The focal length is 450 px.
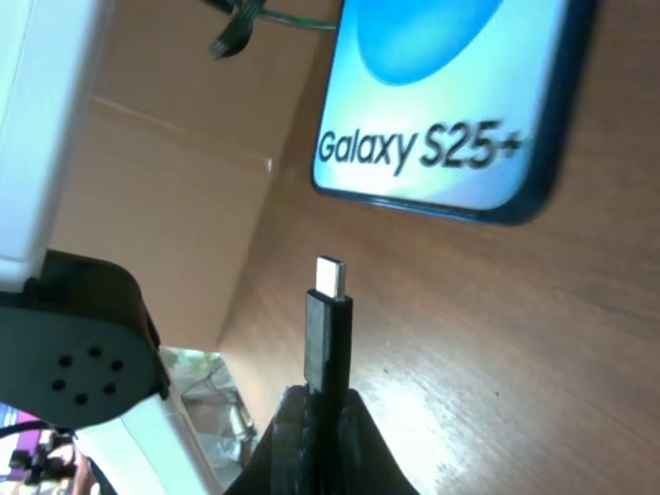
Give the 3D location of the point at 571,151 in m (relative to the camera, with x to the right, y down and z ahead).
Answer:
(0.187, -0.074, 0.344)

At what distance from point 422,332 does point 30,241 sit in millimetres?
331

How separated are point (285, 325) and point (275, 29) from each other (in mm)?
515

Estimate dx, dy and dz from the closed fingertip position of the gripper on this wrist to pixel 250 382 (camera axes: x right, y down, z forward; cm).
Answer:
(-12.9, 18.6, 63.3)

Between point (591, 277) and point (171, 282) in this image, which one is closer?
point (591, 277)

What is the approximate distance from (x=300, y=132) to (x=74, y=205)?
405mm

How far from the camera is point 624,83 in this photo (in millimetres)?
321

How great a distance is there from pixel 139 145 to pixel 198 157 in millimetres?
99

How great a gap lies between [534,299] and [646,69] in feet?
0.59

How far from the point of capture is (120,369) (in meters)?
0.23

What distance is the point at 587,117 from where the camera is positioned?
0.34m

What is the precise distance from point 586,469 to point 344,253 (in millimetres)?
358

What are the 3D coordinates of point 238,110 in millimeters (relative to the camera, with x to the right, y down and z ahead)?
(-164, -246, 801)

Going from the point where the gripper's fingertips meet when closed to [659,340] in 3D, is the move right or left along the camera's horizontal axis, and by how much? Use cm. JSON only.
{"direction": "right", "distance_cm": 19.8}

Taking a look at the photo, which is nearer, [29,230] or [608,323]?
[29,230]

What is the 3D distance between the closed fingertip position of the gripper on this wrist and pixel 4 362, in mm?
188

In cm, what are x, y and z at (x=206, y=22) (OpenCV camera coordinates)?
(-20.6, -37.7, 74.3)

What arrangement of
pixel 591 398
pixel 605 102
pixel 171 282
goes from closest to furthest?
pixel 591 398
pixel 605 102
pixel 171 282

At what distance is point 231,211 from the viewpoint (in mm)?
847

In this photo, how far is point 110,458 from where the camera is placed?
26.1 centimetres

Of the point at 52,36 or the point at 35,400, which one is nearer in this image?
the point at 52,36

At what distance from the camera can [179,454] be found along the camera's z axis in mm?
282

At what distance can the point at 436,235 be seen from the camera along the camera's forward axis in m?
0.45

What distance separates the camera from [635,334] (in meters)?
0.28

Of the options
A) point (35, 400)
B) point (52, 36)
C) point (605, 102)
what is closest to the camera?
point (52, 36)

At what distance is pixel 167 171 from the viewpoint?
0.79 metres

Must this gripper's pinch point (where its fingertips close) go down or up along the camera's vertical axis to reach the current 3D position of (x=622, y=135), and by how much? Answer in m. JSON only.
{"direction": "up", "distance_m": 0.114}
